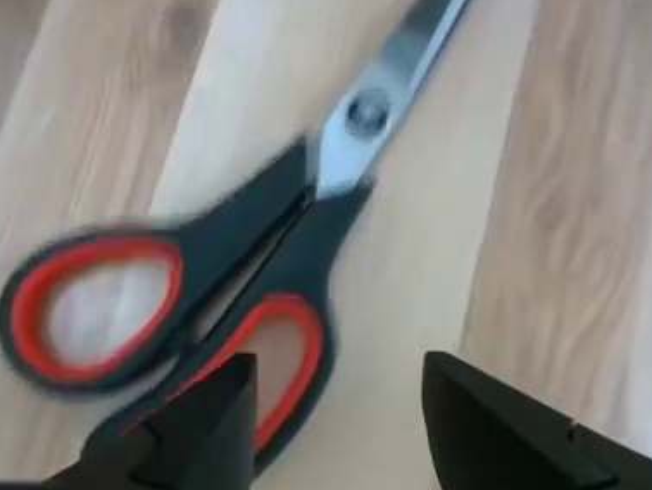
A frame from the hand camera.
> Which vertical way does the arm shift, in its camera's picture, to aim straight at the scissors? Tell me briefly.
Looks like up.
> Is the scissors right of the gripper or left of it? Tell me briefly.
The scissors? left.
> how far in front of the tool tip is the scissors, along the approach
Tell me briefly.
Approx. 46 mm.
